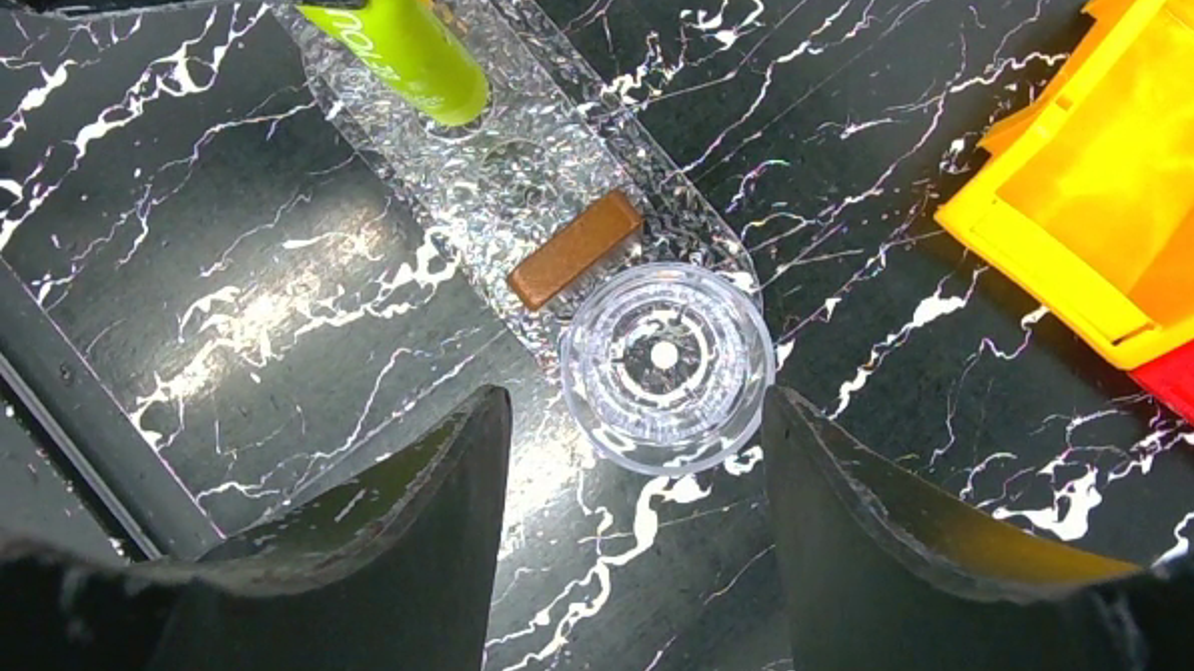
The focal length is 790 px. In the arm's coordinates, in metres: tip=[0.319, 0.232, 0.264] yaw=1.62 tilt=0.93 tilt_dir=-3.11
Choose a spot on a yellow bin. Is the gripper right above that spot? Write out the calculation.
Yellow bin: pixel (1124, 193)
Where the gripper would land: (640, 377)
Error right in the image ~ 0.251 m
Error up in the image ~ 0.091 m
Image right, in the arm's axes = (cos(yaw), sin(yaw)) = (cos(1.62), sin(1.62)) = (-0.049, 0.999)
Image up, in the arm's axes = (-sin(yaw), cos(yaw)) = (-0.999, -0.049)
Move = error right * image right + error up * image up = 0.251 * (-0.049, 0.999) + 0.091 * (-0.999, -0.049) = (-0.103, 0.246) m
New position = tip + move = (0.319, 0.232) + (-0.103, 0.246) = (0.216, 0.478) m
Length of the move = sqrt((-0.103)**2 + 0.246**2) = 0.267 m
Lined up (within 0.02 m)? 0.267 >= 0.02, so no
